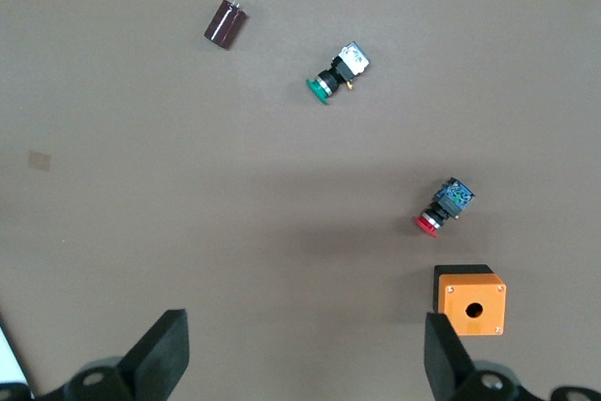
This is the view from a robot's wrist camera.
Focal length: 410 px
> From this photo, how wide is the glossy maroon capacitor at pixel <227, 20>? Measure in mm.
32 mm
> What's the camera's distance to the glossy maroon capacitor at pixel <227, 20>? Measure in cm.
48.6 cm
